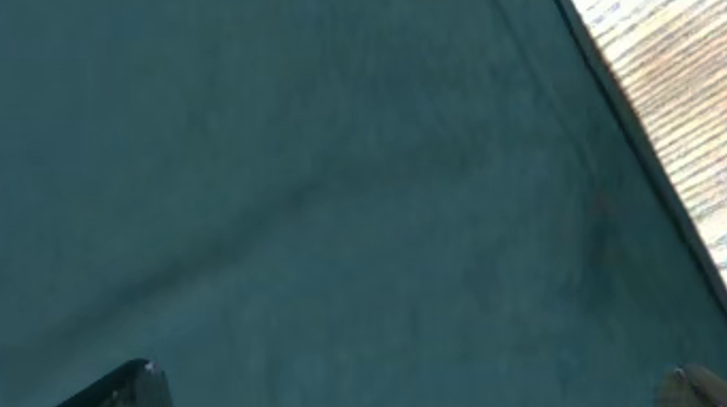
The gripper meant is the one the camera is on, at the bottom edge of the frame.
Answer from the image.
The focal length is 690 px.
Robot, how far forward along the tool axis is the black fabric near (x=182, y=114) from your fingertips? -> 7.8 inches
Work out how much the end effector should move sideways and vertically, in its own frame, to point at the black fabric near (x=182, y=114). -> 3.8 inches left and 1.5 inches down
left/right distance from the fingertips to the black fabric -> 3.8 inches left
